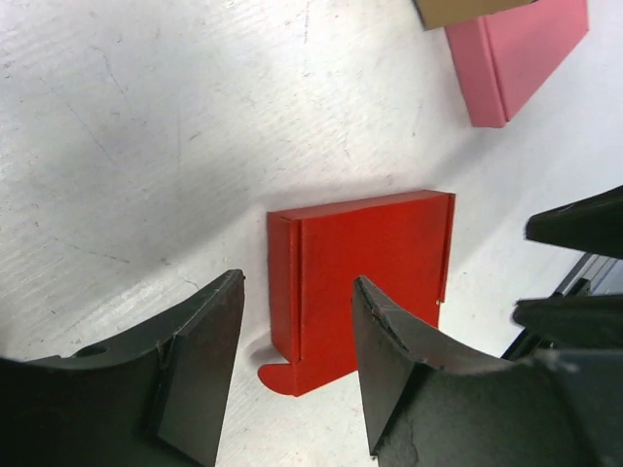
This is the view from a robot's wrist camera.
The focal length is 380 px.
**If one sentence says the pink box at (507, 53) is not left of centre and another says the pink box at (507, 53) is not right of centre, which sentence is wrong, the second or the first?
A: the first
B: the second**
B

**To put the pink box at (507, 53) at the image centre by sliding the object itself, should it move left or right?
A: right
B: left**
B

